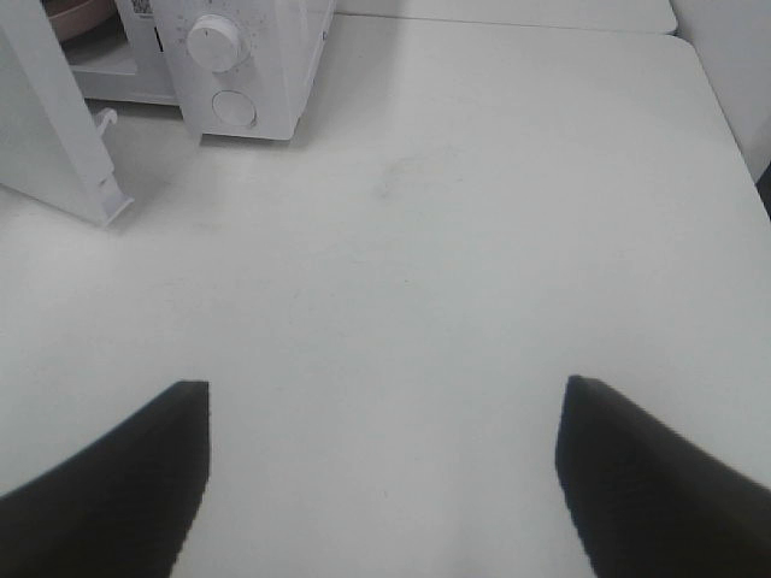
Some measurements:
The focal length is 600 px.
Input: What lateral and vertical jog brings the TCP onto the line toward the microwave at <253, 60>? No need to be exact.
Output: Left: 4 in and up: 2 in
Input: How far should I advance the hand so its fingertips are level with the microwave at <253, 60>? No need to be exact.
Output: 15 in
